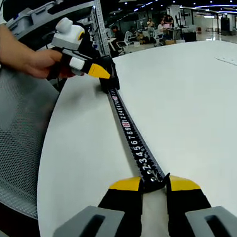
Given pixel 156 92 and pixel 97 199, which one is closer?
pixel 97 199

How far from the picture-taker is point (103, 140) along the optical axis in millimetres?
203

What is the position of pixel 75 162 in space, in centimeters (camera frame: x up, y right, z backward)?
(-6.4, -6.5, -18.2)

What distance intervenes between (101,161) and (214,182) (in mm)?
139

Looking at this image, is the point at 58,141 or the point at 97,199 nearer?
the point at 97,199

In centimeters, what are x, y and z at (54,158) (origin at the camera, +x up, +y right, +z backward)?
(-6.5, -11.3, -20.3)

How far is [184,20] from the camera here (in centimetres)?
408.5

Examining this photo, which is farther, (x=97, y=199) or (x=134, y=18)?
(x=134, y=18)

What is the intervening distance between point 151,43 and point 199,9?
3141mm

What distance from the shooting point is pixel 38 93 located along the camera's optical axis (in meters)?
0.354

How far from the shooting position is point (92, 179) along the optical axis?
0.153m

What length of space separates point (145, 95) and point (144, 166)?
18.2 centimetres

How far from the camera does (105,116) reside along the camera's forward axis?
253 mm

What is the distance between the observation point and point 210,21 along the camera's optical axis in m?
3.637

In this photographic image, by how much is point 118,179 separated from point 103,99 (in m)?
0.203

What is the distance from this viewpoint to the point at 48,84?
43.8 cm

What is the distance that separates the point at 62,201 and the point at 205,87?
325 mm

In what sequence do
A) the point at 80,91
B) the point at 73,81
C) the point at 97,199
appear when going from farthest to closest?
the point at 73,81 → the point at 80,91 → the point at 97,199

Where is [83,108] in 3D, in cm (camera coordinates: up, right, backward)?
(2.3, -8.3, -30.6)

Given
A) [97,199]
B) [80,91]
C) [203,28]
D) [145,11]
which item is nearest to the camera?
[97,199]

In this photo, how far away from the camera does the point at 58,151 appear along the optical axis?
0.212m

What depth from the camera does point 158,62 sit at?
1.451ft

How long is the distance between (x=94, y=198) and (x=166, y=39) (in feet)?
16.455
